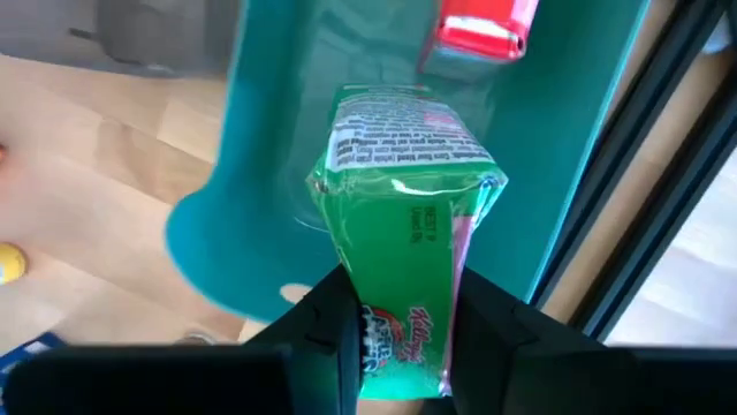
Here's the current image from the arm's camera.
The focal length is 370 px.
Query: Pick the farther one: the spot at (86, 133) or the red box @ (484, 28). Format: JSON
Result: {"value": "spot at (86, 133)"}
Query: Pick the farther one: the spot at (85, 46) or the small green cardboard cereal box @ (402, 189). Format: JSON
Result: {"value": "spot at (85, 46)"}
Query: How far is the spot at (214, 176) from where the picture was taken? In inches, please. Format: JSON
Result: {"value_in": 8.7}
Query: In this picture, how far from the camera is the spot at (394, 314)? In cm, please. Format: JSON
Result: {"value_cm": 7.7}
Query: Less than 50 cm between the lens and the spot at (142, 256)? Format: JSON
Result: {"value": true}
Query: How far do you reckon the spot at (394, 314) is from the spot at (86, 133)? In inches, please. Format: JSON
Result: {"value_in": 13.4}
